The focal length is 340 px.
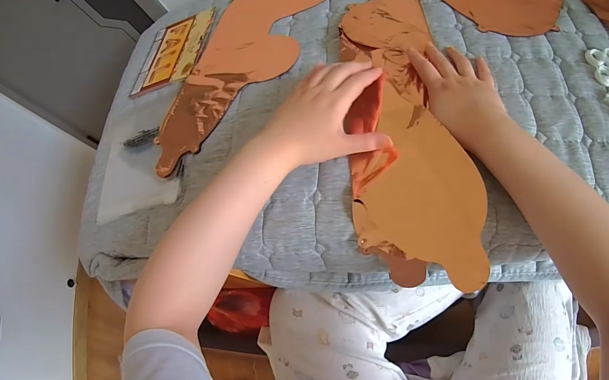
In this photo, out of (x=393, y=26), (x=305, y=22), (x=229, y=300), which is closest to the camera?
(x=393, y=26)

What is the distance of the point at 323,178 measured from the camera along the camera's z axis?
0.395 meters

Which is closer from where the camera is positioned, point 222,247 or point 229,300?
point 222,247

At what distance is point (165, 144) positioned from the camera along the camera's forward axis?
1.639 ft

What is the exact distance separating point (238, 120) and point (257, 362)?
503mm

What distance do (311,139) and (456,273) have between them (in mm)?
199

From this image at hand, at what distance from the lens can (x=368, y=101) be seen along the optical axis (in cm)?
41.5

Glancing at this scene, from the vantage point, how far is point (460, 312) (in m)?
0.803

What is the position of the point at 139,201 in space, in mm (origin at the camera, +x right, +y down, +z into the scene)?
(-256, 12, 488)

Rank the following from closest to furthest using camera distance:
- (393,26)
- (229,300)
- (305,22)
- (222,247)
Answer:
(222,247) < (393,26) < (305,22) < (229,300)

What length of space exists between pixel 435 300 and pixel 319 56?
1.379 feet

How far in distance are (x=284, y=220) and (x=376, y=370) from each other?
0.954ft

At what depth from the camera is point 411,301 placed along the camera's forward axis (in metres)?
0.501

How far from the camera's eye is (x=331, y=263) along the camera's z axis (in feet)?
1.309

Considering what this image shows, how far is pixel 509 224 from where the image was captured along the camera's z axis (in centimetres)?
30.9

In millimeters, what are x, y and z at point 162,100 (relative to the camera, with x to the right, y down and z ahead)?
(-252, -165, 562)

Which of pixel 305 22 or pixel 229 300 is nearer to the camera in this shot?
pixel 305 22

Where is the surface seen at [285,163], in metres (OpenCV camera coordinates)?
(-0.020, -0.028, 0.356)

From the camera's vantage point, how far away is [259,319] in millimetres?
625

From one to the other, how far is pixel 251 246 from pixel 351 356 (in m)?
0.230

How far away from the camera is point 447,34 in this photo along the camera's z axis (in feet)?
1.365

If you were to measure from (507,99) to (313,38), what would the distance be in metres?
0.292

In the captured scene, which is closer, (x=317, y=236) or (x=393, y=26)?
(x=317, y=236)
